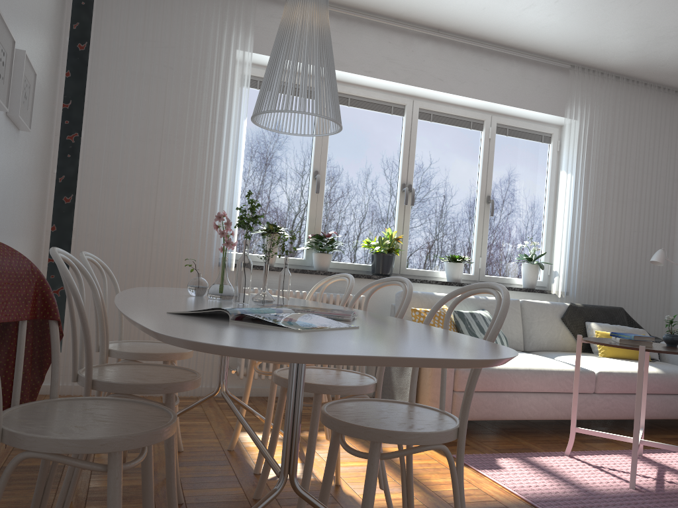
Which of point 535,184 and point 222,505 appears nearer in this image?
point 222,505

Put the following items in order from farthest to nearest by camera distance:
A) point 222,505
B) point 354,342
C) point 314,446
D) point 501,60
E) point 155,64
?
point 501,60 → point 155,64 → point 222,505 → point 314,446 → point 354,342

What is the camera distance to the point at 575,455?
3.29m

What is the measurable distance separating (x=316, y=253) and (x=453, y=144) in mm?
1611

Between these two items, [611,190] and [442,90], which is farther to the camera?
[611,190]

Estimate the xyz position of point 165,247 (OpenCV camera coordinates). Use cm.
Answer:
(-116, -11, 394)

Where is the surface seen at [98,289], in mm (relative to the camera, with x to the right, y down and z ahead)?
(-990, 104, 2420)

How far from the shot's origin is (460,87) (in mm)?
4758

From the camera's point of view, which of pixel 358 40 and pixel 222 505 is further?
pixel 358 40

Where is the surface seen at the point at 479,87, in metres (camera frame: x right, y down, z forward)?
(1.16, -1.45, 4.82)

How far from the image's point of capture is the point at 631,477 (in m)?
2.80

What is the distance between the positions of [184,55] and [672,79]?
4224 millimetres

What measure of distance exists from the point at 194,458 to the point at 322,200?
2.40 meters

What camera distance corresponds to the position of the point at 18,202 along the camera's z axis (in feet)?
9.09

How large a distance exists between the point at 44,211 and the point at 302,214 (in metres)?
1.81

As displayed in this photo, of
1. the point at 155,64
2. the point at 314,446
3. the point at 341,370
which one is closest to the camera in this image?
the point at 314,446

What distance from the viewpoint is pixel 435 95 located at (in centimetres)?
480

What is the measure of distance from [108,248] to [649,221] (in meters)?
4.58

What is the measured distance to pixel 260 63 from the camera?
4385 millimetres

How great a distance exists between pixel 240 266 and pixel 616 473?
7.43 ft

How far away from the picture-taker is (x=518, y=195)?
526 centimetres

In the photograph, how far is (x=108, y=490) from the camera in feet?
4.16

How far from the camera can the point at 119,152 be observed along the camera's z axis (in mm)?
3843
